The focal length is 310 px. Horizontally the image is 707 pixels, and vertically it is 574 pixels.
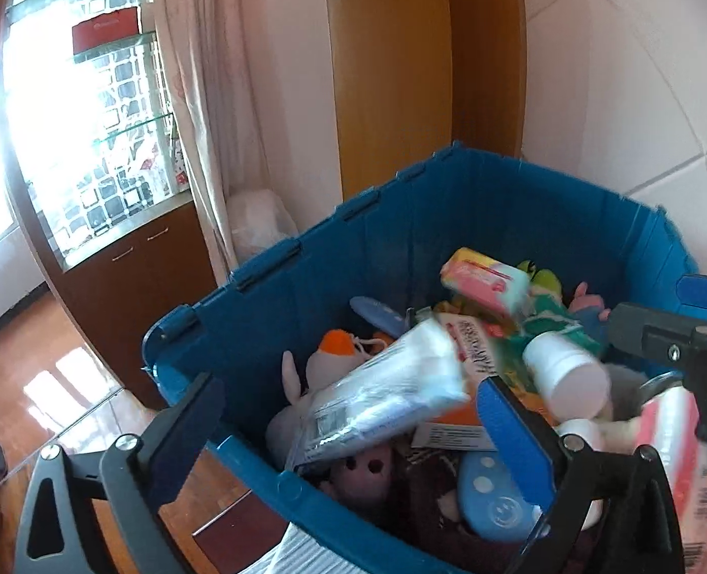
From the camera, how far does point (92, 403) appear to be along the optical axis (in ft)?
3.99

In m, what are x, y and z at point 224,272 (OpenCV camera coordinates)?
(-0.517, -0.058, 1.185)

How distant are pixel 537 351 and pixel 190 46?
1.09m

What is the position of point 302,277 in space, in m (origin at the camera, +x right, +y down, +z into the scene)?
(-0.041, -0.007, 0.251)

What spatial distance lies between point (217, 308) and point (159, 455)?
143 millimetres

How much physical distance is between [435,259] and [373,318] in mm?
222

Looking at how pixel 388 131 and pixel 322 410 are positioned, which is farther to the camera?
pixel 388 131

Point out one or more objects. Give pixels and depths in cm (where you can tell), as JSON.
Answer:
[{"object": "wooden cabinet", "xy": [135, 270], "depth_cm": 101.8}, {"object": "white cloth", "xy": [308, 569]}, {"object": "blue bin", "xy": [450, 209], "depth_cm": 47.0}, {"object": "curtain", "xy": [206, 97], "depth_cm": 78.2}]

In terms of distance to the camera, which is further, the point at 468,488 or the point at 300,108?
the point at 300,108

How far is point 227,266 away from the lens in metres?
1.15

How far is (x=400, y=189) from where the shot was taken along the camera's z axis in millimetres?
342

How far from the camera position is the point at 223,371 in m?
0.20

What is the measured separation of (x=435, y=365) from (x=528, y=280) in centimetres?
16.2

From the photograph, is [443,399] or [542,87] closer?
[443,399]

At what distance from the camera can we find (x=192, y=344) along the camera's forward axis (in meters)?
0.18

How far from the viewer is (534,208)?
0.47 m

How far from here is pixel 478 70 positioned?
1.407ft

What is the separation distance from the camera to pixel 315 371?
0.23m
